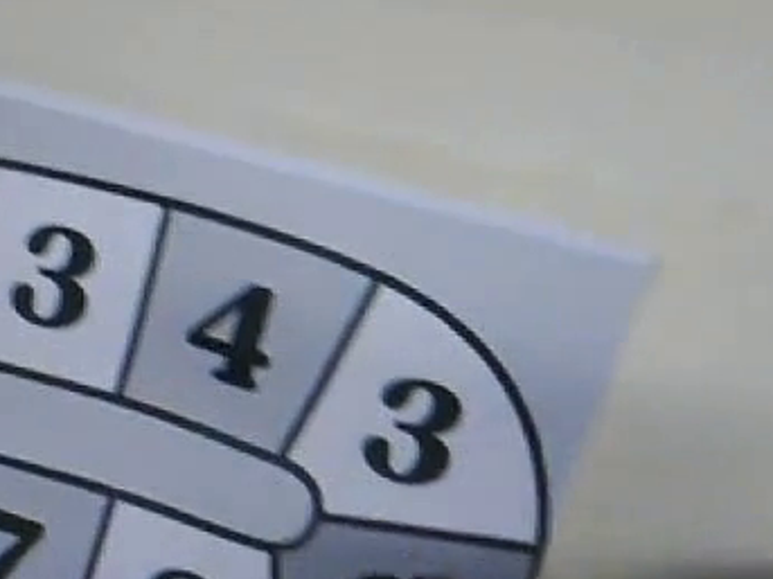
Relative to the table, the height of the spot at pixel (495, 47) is 0.0 centimeters.
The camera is 23.1 centimeters above the table.
